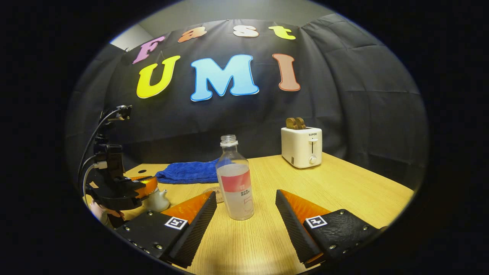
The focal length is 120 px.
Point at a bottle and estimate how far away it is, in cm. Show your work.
Pixel: (231, 165)
Edge pixels: (218, 179), (250, 175)
Apparent span = √((250 - 218)² + (179 - 175)²) = 32 px
True span ≈ 5.1 cm
Distance from the camera = focal length × true span / apparent span = 120 × 5.1 / 32 = 19.1 cm
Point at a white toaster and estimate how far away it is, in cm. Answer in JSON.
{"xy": [301, 140], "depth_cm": 38.0}
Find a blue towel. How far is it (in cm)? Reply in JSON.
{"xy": [196, 172], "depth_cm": 40.7}
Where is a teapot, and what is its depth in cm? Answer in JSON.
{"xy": [157, 203], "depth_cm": 19.3}
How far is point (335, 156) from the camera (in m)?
0.632
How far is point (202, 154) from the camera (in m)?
0.609
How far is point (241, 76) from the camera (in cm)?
55.4
